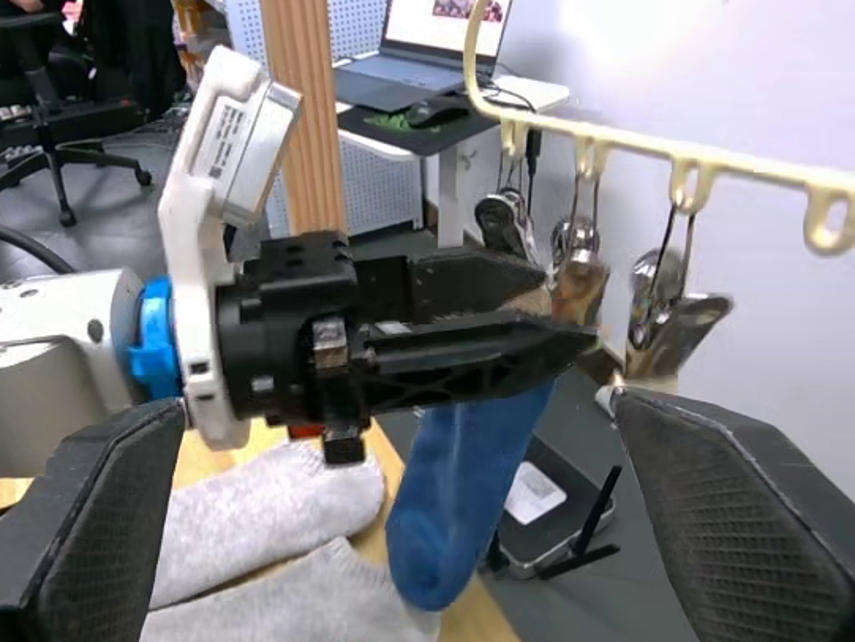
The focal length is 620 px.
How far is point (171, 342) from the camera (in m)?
0.18
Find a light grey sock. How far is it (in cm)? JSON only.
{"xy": [277, 506], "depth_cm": 36.1}
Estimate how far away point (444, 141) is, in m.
0.91
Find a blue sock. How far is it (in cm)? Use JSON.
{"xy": [467, 456], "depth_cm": 23.3}
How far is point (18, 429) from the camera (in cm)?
17.5
